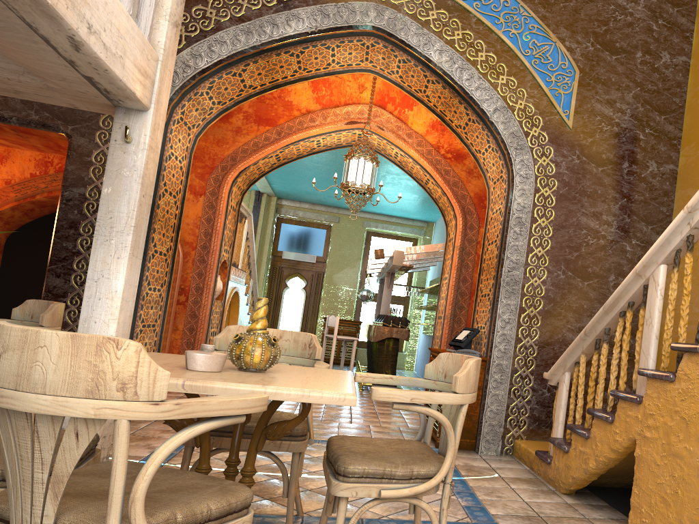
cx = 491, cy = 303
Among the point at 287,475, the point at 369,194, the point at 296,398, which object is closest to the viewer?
the point at 296,398

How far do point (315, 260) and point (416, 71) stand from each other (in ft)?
35.5

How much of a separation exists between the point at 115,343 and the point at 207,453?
119cm

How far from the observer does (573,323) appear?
22.0ft

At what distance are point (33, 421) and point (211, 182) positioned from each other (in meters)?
5.64

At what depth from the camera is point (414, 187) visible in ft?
43.4

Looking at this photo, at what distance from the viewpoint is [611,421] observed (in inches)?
169

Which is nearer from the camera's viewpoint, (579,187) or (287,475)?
(287,475)

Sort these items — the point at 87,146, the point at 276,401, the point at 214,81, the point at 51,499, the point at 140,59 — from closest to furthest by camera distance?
the point at 51,499, the point at 276,401, the point at 140,59, the point at 87,146, the point at 214,81

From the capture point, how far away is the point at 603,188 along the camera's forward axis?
269 inches

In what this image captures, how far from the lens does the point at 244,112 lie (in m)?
8.88

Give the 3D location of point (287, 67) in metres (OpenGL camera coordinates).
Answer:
(-2.34, 2.67, -6.57)

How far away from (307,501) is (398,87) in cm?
530

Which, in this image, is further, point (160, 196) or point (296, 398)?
point (160, 196)

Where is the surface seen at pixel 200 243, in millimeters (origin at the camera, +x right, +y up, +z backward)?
(-4335, 892, -8679)

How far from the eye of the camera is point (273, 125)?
29.5ft

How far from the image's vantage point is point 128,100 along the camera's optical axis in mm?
3567

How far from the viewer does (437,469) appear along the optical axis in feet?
8.85

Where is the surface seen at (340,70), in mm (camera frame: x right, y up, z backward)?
(-1873, 2845, -7096)

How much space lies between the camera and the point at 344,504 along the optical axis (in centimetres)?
253

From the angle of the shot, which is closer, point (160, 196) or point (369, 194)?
point (160, 196)

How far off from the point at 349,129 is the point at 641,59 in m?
4.73

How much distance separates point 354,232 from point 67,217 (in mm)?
11421
